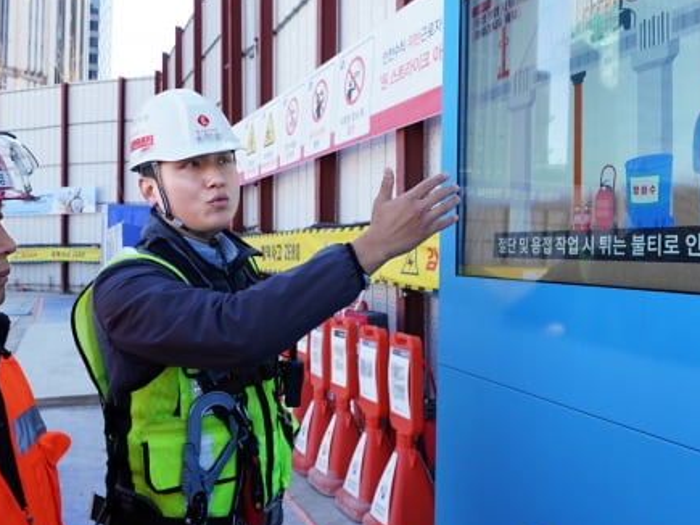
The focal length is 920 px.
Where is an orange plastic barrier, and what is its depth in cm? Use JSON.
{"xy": [406, 461], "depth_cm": 407.3}
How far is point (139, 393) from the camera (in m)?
1.992
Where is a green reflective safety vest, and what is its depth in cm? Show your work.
Location: (172, 421)
Edges: (73, 313), (272, 504)
Size in pixels = sqrt((272 - 73)^2 + (504 - 313)^2) = 276 px
Actual size: about 60.7 cm
Depth = focal length * actual size / size in pixels = 920 * 60.7 / 276 = 202.3 cm
